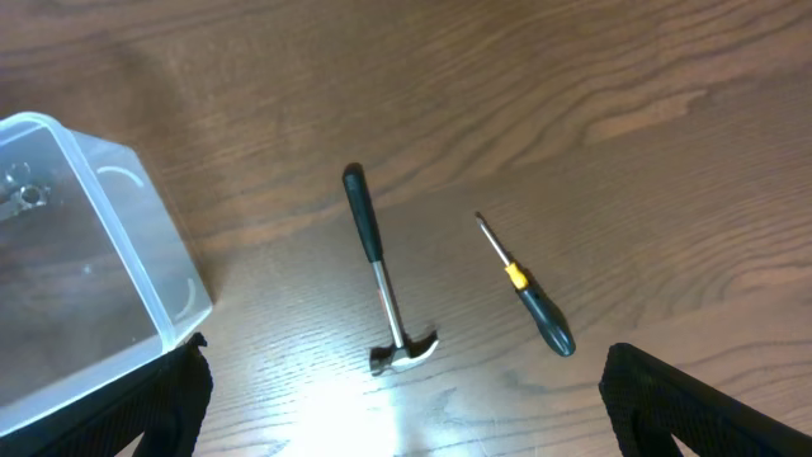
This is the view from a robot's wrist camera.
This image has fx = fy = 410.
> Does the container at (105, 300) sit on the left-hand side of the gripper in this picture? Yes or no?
yes
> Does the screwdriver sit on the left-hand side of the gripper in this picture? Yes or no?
no
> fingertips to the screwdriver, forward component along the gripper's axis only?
Roughly 23.3 centimetres ahead of the tips.
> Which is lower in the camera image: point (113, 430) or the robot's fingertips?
Point (113, 430) is lower in the camera image.
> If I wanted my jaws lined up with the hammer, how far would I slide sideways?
My estimate is 0.7 centimetres left.
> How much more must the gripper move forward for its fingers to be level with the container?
About 23.2 centimetres.
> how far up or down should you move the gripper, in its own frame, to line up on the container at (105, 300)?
Move 14.1 centimetres down.
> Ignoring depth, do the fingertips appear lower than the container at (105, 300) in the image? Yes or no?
Yes.
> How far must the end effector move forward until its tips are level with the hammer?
21.7 centimetres more.
